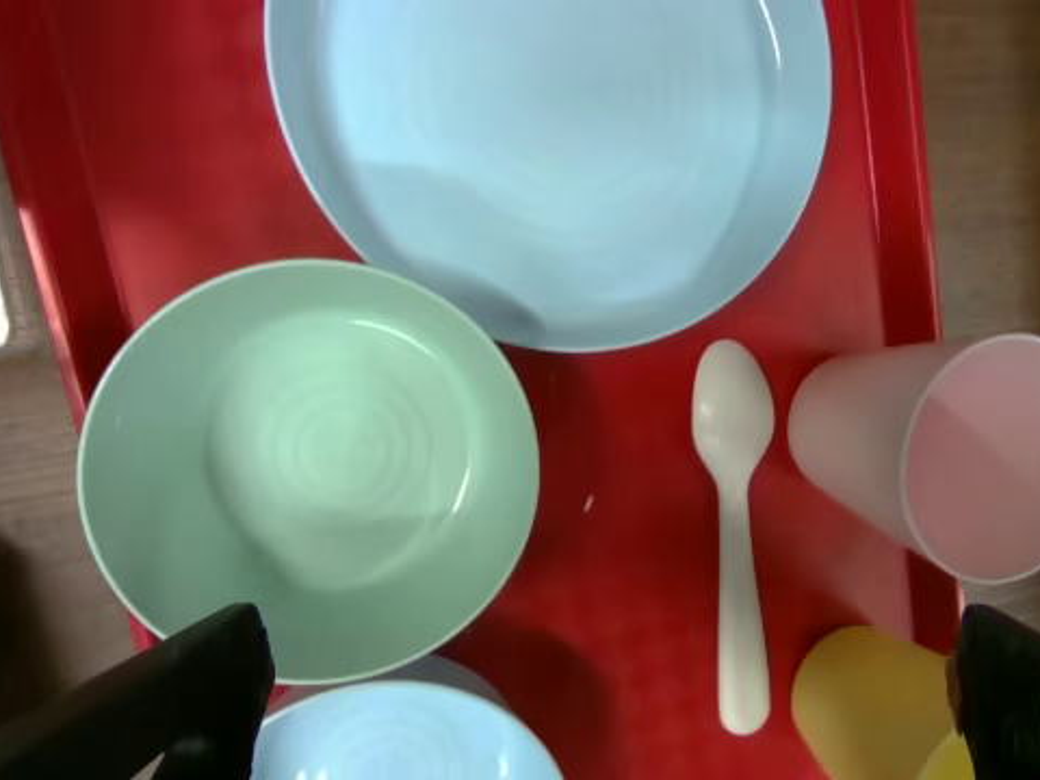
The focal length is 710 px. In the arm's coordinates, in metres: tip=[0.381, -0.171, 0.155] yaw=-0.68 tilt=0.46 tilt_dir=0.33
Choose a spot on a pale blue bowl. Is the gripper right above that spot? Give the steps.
Pale blue bowl: at (378, 729)
Where the gripper would land: (509, 472)
Error right in the image: about -0.042 m
Error up in the image: about -0.089 m
Image right, in the arm's axes = (cos(yaw), sin(yaw)) = (cos(-0.68), sin(-0.68)) = (0.778, -0.629)
Image up, in the arm's axes = (-sin(yaw), cos(yaw)) = (0.629, 0.778)
Move = error right * image right + error up * image up = -0.042 * (0.778, -0.629) + (-0.089) * (0.629, 0.778) = (-0.089, -0.043) m
New position = tip + move = (0.381, -0.171) + (-0.089, -0.043) = (0.292, -0.214) m
Length of the move = sqrt((-0.089)^2 + (-0.043)^2) = 0.099 m
Lined up (within 0.02 m)? 0.099 >= 0.02, so no
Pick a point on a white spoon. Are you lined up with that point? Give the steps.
White spoon: at (733, 404)
Where the gripper would land: (509, 472)
Error right in the image: about 0.088 m
Error up in the image: about 0.018 m
Image right, in the arm's axes = (cos(yaw), sin(yaw)) = (cos(-0.68), sin(-0.68)) = (0.778, -0.629)
Image up, in the arm's axes = (-sin(yaw), cos(yaw)) = (0.629, 0.778)
Move = error right * image right + error up * image up = 0.088 * (0.778, -0.629) + 0.018 * (0.629, 0.778) = (0.080, -0.041) m
New position = tip + move = (0.381, -0.171) + (0.080, -0.041) = (0.461, -0.212) m
Length of the move = sqrt(0.080^2 + (-0.041)^2) = 0.090 m
Lined up (within 0.02 m)? 0.090 >= 0.02, so no
